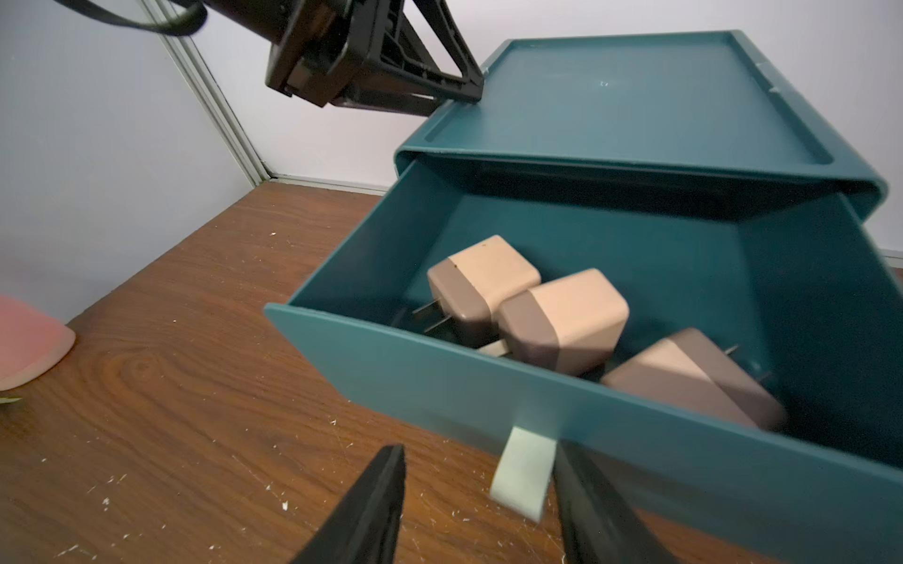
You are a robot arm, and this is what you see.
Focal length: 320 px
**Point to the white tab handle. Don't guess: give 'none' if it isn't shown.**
column 522, row 471

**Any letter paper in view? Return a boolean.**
false

